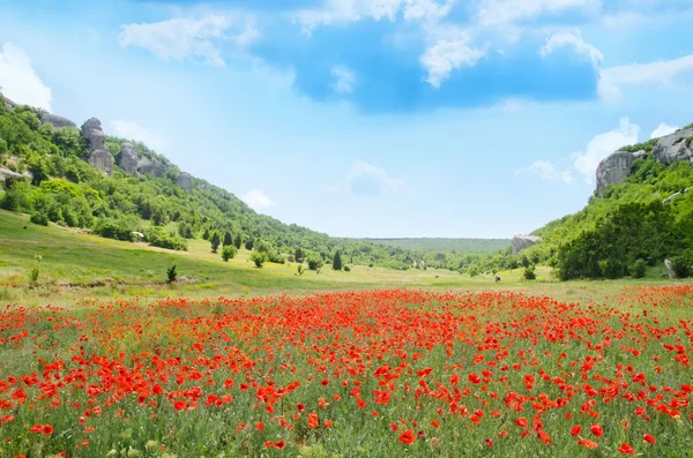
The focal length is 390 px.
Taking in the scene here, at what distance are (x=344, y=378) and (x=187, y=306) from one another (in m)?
12.3

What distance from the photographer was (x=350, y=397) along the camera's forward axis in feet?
19.7

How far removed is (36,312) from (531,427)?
17586 mm

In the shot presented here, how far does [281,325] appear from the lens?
10.3m

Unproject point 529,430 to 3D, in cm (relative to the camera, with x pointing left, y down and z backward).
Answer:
(-204, 225, -431)

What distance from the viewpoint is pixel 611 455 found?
13.1ft

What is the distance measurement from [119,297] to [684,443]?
98.5ft

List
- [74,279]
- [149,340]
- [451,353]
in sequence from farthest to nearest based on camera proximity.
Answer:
[74,279] → [149,340] → [451,353]

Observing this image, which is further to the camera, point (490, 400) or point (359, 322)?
point (359, 322)

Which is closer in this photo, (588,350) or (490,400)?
(490,400)

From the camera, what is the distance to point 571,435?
173 inches

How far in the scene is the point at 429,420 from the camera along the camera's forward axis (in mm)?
4676

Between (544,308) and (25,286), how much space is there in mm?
32372

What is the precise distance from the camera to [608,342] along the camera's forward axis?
26.2 ft

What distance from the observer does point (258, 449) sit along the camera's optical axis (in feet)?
14.2

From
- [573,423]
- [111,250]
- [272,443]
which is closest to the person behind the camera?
[272,443]

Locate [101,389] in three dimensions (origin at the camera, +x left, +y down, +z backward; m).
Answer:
(3.33, 2.18, -5.24)

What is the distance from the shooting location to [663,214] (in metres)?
48.2

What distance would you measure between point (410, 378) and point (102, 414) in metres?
4.38

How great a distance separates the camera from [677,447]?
4.41 meters

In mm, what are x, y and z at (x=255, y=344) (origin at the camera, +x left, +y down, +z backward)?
(2153, 2742, -9172)

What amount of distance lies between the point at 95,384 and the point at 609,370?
28.5 ft

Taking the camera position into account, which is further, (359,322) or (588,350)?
(359,322)
